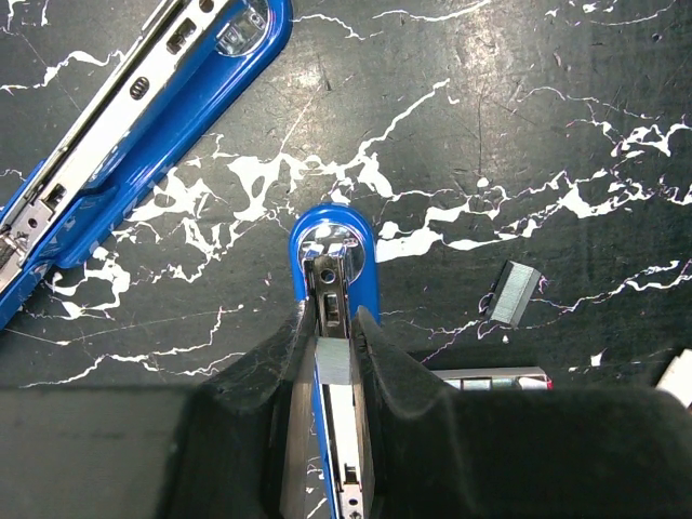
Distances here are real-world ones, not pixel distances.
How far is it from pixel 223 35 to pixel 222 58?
0.045ft

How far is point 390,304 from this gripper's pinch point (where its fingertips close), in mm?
50

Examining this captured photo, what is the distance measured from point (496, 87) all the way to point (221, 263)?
0.451 ft

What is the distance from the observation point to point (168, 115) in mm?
169

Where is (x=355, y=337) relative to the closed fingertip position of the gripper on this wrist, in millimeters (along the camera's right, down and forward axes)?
(6, 1, -39)

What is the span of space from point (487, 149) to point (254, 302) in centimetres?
12.1

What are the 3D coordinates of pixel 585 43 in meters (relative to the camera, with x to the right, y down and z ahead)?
(0.094, -0.083, 0.160)

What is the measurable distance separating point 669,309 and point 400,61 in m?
0.158

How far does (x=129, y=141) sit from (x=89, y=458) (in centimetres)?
15.4

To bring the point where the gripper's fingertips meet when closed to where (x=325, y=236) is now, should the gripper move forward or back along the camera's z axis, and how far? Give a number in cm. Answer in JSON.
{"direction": "forward", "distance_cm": 1.8}

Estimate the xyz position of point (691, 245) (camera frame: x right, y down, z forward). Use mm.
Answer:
(149, -7, 177)

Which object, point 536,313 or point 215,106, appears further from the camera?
point 536,313

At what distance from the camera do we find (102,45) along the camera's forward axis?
171 millimetres

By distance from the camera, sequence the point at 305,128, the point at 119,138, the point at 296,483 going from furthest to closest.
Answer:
the point at 305,128 → the point at 119,138 → the point at 296,483

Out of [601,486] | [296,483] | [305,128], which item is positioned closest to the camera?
[601,486]

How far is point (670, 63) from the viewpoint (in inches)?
6.28

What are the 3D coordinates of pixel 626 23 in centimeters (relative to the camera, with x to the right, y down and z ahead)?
(10.8, -9.0, 15.7)

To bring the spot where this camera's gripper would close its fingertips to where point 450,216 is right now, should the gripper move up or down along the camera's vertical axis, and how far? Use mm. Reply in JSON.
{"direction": "up", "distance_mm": 38}

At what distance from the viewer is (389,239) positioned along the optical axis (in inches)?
7.26

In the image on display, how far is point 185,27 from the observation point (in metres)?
0.141

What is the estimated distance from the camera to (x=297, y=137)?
0.176 metres

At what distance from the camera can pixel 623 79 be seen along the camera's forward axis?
0.532ft

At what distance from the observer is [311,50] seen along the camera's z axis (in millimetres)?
167

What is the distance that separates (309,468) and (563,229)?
6.62 inches

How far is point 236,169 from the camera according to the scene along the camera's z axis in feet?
0.594

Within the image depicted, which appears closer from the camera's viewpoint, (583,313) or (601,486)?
(601,486)
